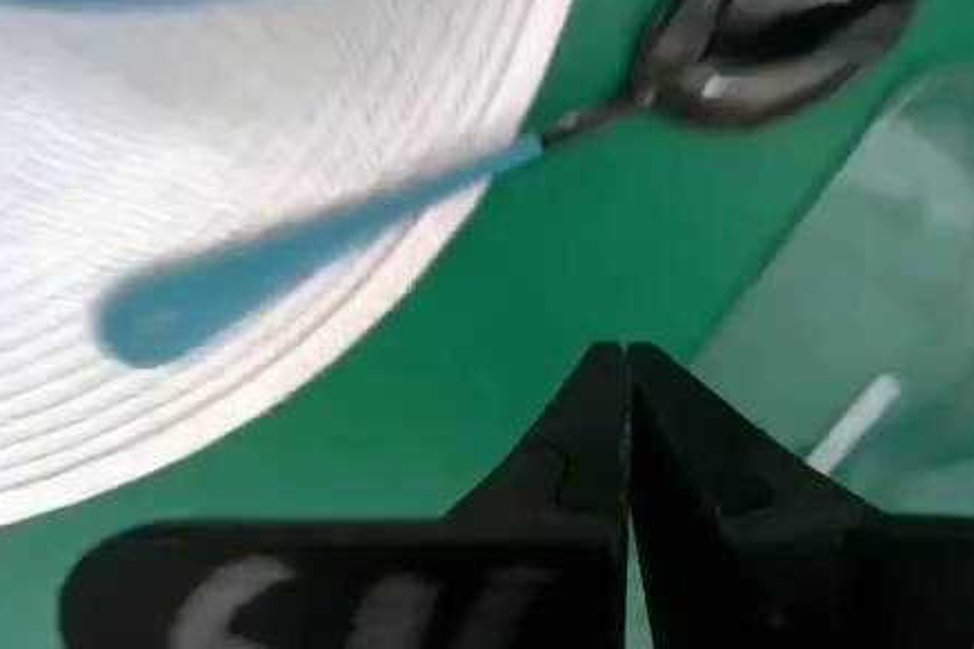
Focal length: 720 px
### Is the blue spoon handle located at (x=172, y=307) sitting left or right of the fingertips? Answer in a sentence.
It's left for the blue spoon handle located at (x=172, y=307).

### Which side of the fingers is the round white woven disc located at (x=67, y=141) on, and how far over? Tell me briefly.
Should be 11.5 cm to the left.

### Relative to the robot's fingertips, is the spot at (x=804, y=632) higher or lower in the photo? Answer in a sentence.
In the photo, the spot at (x=804, y=632) appears lower than the robot's fingertips.

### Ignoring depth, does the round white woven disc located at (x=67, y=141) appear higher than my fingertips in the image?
Yes.

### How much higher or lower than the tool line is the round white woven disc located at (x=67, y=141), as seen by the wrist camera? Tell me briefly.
2.4 cm up in the wrist view.

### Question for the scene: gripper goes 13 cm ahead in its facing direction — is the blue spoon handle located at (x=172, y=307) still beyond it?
no

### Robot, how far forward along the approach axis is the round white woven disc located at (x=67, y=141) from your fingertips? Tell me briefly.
About 5.7 cm, forward only.

